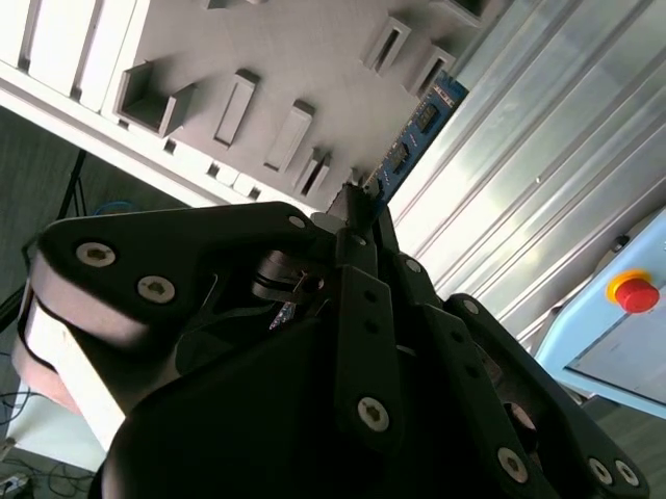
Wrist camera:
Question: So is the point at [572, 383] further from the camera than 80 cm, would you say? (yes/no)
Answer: No

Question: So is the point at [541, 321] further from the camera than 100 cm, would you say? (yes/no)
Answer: No

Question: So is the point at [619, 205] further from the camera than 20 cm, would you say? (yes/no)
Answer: Yes

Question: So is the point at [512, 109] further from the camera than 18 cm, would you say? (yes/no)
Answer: Yes

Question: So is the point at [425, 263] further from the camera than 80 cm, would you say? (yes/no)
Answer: No

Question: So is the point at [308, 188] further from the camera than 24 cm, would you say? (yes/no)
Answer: Yes

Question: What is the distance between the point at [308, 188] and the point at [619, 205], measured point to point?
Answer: About 27.0 cm

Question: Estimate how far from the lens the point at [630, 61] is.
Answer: About 29.6 cm

